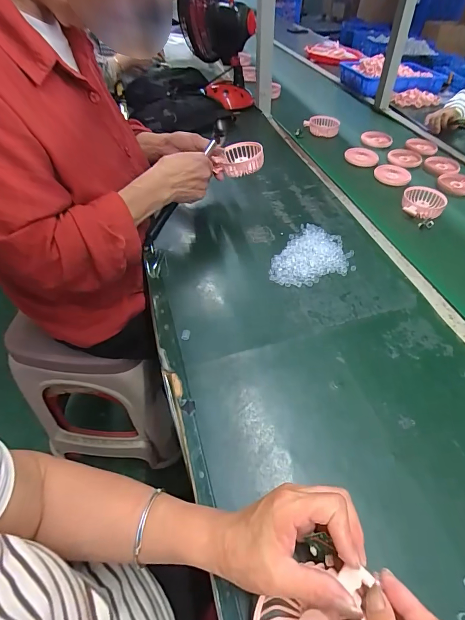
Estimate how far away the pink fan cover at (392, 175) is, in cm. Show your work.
Opposite edges: (373, 172), (411, 179)
Actual span: about 9.3 cm
Span in pixels = sqrt((411 - 373)^2 + (179 - 172)^2) = 39 px
Focal length: about 340 px
Depth = focal length * actual span / span in pixels = 340 * 9.3 / 39 = 81.1 cm
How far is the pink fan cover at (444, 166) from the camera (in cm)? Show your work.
Opposite edges: (424, 169), (457, 162)
Actual span: about 8.8 cm
Span in pixels = sqrt((457 - 424)^2 + (169 - 162)^2) = 34 px
Depth = focal length * actual span / span in pixels = 340 * 8.8 / 34 = 88.0 cm
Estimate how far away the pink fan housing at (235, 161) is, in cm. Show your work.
Opposite edges: (213, 165), (263, 154)
Actual span: about 9.9 cm
Span in pixels = sqrt((263 - 213)^2 + (165 - 154)^2) = 51 px
Depth = focal length * actual span / span in pixels = 340 * 9.9 / 51 = 66.0 cm
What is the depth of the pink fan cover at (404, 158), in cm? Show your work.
Opposite edges: (387, 153), (421, 163)
Actual span: about 9.6 cm
Span in pixels = sqrt((421 - 387)^2 + (163 - 153)^2) = 35 px
Depth = focal length * actual span / span in pixels = 340 * 9.6 / 35 = 93.3 cm
